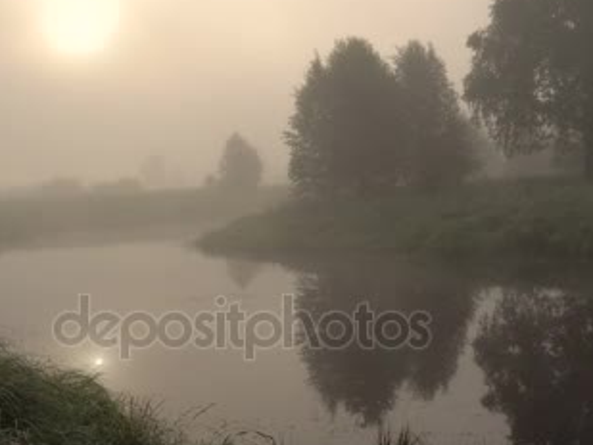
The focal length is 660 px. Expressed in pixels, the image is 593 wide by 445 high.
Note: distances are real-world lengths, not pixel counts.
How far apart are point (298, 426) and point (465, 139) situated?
25951mm

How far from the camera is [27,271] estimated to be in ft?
80.2

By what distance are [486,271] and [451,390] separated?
35.0 ft

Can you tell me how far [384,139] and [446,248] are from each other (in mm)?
9814

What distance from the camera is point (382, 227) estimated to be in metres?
28.3

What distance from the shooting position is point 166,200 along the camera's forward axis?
59418mm

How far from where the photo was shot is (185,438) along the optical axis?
683 cm

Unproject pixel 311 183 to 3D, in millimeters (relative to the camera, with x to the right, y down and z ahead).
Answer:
(754, -2066, 34586)

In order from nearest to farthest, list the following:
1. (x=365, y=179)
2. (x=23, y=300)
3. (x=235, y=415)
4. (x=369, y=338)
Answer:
(x=235, y=415), (x=369, y=338), (x=23, y=300), (x=365, y=179)

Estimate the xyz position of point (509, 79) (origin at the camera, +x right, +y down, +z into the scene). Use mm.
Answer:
(8704, -5895, 27750)

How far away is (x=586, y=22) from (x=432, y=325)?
57.9 feet

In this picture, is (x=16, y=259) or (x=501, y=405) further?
(x=16, y=259)

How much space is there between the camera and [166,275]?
2310 centimetres

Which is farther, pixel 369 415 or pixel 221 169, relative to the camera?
pixel 221 169

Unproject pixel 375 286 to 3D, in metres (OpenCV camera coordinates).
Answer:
(2.17, 1.79, 18.69)

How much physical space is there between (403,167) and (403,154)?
64 centimetres

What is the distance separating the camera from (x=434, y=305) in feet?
51.8

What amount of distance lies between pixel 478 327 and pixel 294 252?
1581cm

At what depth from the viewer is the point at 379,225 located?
28.7 m

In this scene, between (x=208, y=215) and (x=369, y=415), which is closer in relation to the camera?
(x=369, y=415)

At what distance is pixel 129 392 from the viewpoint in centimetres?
962

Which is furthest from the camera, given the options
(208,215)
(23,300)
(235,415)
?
(208,215)

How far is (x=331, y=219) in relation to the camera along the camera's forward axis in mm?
31675
